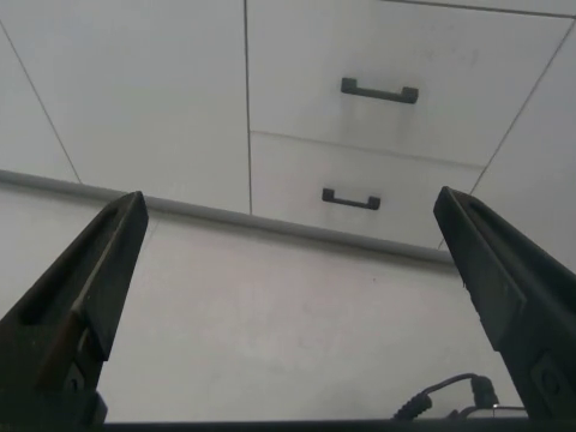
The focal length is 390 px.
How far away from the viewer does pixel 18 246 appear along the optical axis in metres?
0.829

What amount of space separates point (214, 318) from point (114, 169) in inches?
14.16

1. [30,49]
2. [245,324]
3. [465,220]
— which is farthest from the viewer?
[245,324]

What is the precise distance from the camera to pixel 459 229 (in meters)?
0.118

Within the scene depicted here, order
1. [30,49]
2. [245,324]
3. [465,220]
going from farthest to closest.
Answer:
[245,324], [30,49], [465,220]

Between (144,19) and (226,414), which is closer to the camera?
(144,19)

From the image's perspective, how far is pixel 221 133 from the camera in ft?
2.149

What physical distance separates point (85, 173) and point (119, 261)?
800 millimetres

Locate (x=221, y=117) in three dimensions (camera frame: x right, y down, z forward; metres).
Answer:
(-0.109, -0.160, 0.629)

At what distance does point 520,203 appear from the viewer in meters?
0.661

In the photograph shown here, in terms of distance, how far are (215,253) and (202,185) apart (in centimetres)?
17.0

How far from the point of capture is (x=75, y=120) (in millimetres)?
688

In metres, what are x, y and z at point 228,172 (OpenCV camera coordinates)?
(-0.111, -0.081, 0.721)

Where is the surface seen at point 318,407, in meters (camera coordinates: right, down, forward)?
(0.051, 0.329, 0.670)

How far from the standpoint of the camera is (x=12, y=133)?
744 millimetres

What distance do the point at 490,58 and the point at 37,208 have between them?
0.953 meters

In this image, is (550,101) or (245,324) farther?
(245,324)

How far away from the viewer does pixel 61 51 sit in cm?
58.3

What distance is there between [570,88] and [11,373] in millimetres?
631

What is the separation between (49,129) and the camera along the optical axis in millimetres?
715

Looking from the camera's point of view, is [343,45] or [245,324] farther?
[245,324]

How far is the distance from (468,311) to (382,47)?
56.2 cm

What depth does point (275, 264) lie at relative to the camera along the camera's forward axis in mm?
843
